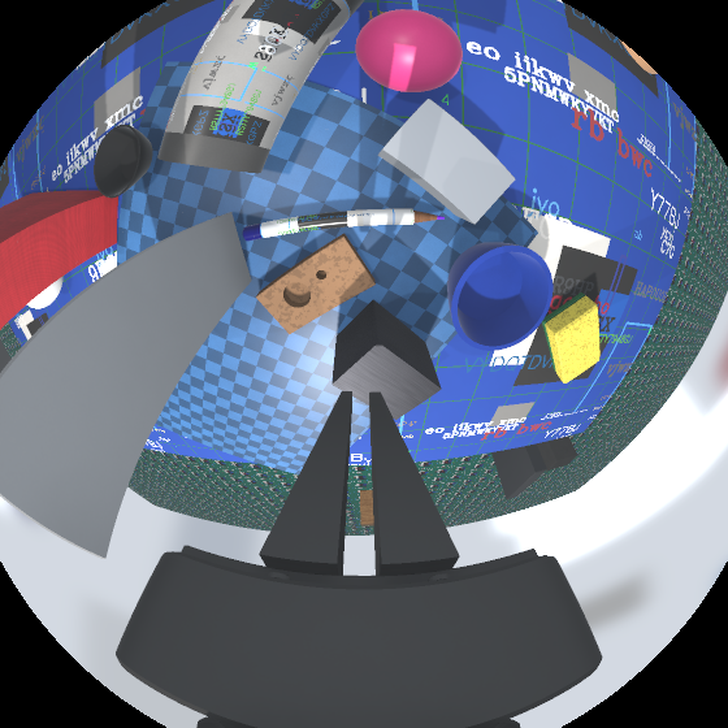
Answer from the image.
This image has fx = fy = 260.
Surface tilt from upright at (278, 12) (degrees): 67
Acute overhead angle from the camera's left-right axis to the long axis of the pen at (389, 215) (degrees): 3
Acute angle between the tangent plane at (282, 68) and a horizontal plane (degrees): 56
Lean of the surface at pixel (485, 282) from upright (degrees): 90
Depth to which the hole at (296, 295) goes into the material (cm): 0.8
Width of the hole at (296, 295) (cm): 2.1
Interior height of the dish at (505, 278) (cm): 2.9
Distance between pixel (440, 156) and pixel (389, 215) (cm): 5.1
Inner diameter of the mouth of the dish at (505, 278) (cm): 7.6
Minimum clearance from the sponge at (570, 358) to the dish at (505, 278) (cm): 4.0
